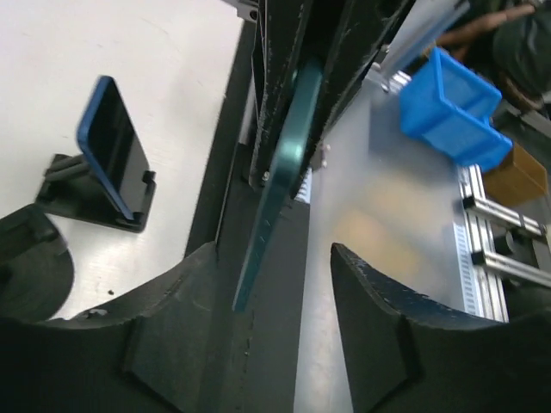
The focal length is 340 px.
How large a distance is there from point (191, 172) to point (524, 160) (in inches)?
108.39

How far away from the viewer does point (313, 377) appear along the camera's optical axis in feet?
1.409

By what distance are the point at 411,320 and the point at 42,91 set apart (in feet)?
1.595

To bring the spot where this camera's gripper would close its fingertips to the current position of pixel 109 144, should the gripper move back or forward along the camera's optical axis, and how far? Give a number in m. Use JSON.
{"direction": "forward", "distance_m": 0.132}

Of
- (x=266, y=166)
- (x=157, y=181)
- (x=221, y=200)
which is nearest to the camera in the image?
(x=266, y=166)

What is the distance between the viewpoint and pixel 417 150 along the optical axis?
2.377 feet

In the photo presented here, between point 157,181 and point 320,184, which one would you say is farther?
point 320,184

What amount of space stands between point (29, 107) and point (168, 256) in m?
0.237

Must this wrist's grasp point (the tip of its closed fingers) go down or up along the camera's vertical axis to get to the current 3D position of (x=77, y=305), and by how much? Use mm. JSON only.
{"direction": "down", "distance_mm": 79}

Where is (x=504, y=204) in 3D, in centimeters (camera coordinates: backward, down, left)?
(-254.3, -5.8, -172.4)

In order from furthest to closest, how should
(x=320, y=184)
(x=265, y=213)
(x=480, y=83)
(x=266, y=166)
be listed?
(x=480, y=83)
(x=320, y=184)
(x=266, y=166)
(x=265, y=213)

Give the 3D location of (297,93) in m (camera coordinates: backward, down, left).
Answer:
(-0.123, -0.043, -0.007)

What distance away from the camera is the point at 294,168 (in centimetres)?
10.6

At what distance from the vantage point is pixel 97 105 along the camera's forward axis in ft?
0.825

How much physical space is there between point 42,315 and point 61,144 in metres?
0.193

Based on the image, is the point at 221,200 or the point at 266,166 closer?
the point at 266,166

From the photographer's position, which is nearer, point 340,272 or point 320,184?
point 340,272

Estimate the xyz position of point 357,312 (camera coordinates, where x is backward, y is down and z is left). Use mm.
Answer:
(-100, 30, -24)

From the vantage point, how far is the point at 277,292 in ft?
1.465

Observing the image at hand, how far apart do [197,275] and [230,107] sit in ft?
1.510

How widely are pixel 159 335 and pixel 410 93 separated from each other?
77.8 centimetres

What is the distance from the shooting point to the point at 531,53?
1.472 m

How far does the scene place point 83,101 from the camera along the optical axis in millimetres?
421

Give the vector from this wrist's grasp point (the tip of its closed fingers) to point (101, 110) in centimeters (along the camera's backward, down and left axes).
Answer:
(-10.8, -9.5, 13.4)

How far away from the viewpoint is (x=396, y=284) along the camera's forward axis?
0.312 feet

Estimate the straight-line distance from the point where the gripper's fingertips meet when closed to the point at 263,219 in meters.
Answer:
0.028

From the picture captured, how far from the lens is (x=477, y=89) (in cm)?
74.2
